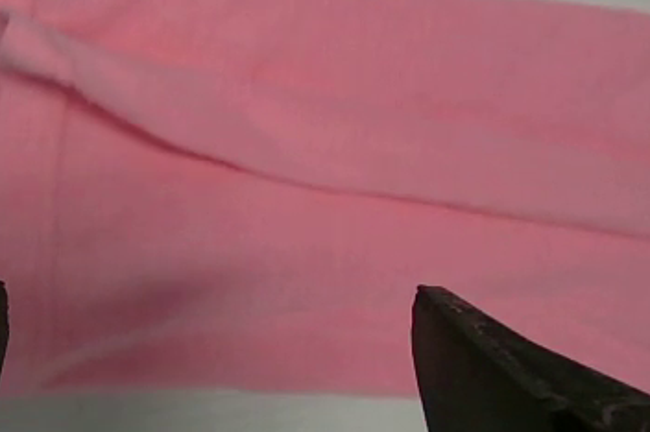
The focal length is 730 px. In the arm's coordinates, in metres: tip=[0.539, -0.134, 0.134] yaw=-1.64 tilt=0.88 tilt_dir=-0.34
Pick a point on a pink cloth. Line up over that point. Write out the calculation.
Pink cloth: pixel (215, 161)
Going straight down, the gripper lands at: (119, 252)
Gap right in the image ≈ 0.035 m
Gap up in the image ≈ 0.033 m
Image right, in the arm's axes = (cos(yaw), sin(yaw)) = (cos(-1.64), sin(-1.64)) = (-0.069, -0.998)
Image up, in the arm's axes = (-sin(yaw), cos(yaw)) = (0.998, -0.069)
Move = gap right * image right + gap up * image up = 0.035 * (-0.069, -0.998) + 0.033 * (0.998, -0.069) = (0.031, -0.037) m
New position = tip + move = (0.539, -0.134) + (0.031, -0.037) = (0.570, -0.171) m
Length of the move = sqrt(0.031^2 + (-0.037)^2) = 0.048 m
Lined up before the move (within 0.02 m)? 0.048 >= 0.02, so no
